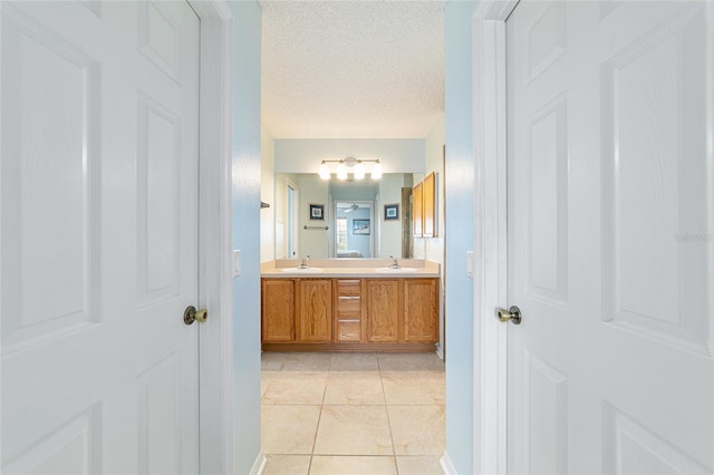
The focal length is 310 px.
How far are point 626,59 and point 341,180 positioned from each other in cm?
308

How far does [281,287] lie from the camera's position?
306 cm

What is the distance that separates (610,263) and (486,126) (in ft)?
2.05

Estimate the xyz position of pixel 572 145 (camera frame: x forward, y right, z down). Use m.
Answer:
(0.78, 0.55, -0.23)

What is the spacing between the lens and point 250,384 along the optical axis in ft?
4.55

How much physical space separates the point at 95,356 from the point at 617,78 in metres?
1.27

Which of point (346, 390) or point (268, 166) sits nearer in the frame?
point (346, 390)

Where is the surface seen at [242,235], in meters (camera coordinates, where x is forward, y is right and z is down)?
(1.32, -0.49, -0.01)

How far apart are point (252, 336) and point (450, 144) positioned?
51.6 inches

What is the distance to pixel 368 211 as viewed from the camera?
3631mm

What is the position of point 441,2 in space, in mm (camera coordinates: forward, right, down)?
(1616, 443, -1236)

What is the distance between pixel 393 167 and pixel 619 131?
3014 millimetres

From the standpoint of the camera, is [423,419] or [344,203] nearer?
[423,419]

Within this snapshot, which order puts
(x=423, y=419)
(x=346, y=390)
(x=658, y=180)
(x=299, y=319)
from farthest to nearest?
(x=299, y=319), (x=346, y=390), (x=423, y=419), (x=658, y=180)

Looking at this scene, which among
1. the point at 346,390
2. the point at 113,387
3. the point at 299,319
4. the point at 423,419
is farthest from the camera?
the point at 299,319

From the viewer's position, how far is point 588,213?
730mm

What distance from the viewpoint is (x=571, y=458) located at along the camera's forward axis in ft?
2.55

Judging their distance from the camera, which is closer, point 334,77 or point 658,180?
point 658,180

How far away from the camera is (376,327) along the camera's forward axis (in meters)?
3.07

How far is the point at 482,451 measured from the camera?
43.3 inches

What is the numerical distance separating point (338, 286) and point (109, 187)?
2.47 metres

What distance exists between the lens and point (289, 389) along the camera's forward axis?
93.3 inches

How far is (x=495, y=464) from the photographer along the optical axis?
1.09 meters
